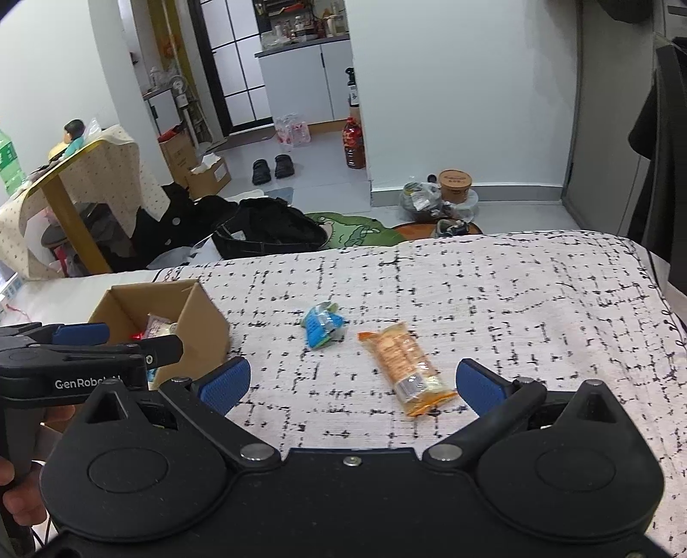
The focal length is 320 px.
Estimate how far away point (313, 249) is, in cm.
114.3
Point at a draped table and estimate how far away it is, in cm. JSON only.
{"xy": [86, 171], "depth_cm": 85.8}
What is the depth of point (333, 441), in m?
0.262
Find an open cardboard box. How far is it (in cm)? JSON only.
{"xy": [206, 326], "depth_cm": 30.5}
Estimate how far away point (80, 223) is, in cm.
73.6
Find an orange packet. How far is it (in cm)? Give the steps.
Location: (403, 370)
Edge pixels: (385, 378), (425, 353)
Size in pixels = √((425 - 385)² + (378 - 353)²) = 47 px
Actual size ≈ 4.3 cm
Depth = focal length × actual size / size in pixels = 320 × 4.3 / 47 = 29.3 cm
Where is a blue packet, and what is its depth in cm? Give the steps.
Location: (322, 327)
Edge pixels: (305, 332), (342, 316)
Size in pixels = √((342 - 305)² + (332 - 316)²) = 40 px
Actual size ≈ 4.3 cm
Depth = focal length × actual size / size in pixels = 320 × 4.3 / 40 = 34.4 cm
